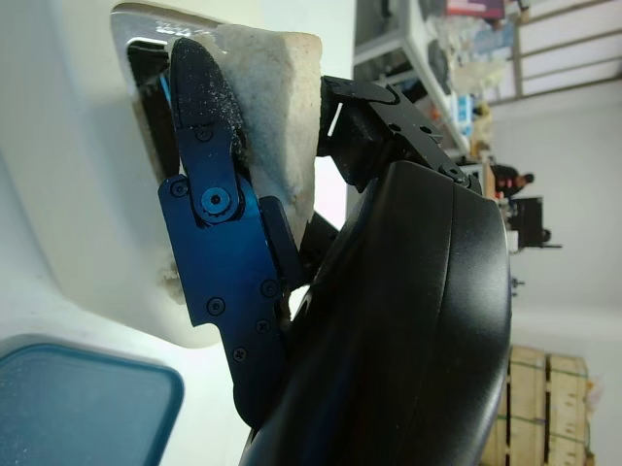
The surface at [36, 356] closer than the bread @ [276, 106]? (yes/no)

no

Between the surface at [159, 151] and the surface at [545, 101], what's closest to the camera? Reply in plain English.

The surface at [159, 151], by the look of it.

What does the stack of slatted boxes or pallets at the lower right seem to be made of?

It seems to be made of wood.

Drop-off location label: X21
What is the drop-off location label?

The drop-off location label is X21.

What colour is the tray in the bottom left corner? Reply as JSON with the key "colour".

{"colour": "blue"}

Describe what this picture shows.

A black robotic gripper holds a pale, bread-like piece above a white surface with a slot in it, with a blue tray nearby and a cluttered room in the background.

